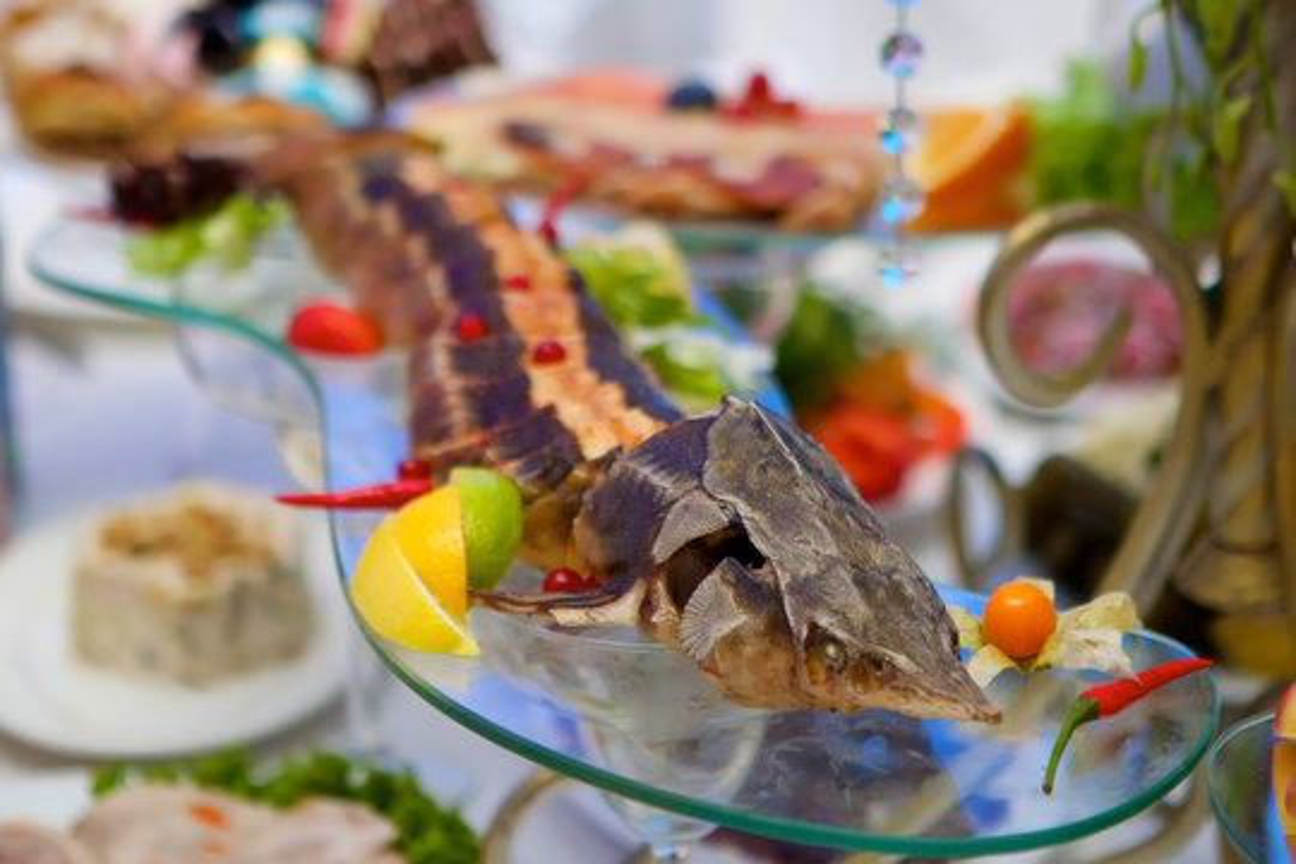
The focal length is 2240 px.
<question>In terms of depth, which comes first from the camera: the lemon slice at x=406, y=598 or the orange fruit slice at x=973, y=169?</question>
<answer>The lemon slice.</answer>
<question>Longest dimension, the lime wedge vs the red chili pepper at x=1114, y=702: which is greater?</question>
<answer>The red chili pepper.</answer>
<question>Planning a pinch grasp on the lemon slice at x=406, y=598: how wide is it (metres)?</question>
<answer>0.043 m.</answer>
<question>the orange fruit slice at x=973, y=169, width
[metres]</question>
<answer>0.069 m.</answer>
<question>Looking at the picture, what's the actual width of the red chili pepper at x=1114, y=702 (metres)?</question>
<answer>0.010 m.</answer>
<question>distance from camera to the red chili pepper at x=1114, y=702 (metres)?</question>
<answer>0.749 m.</answer>
